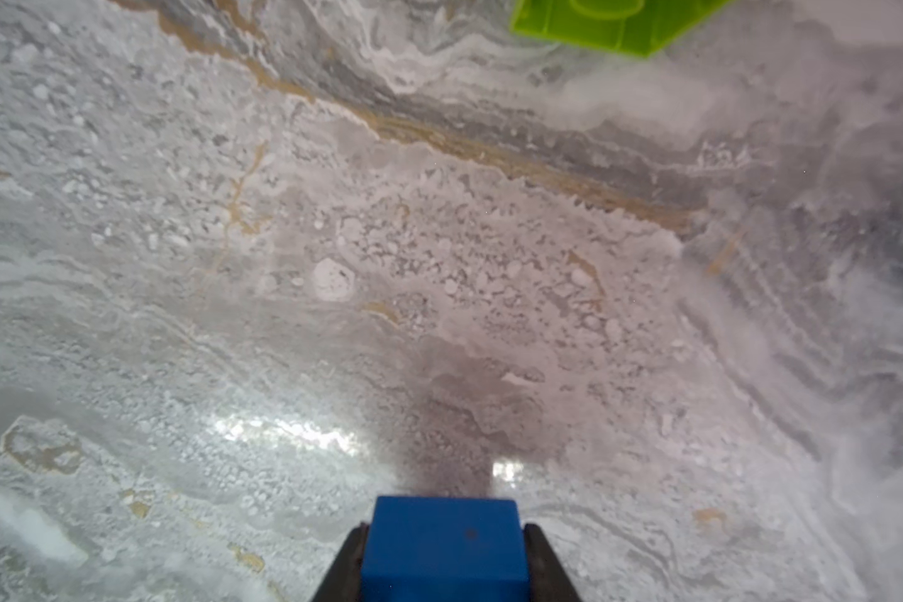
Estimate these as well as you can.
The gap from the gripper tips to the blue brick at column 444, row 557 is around 1.9 centimetres.
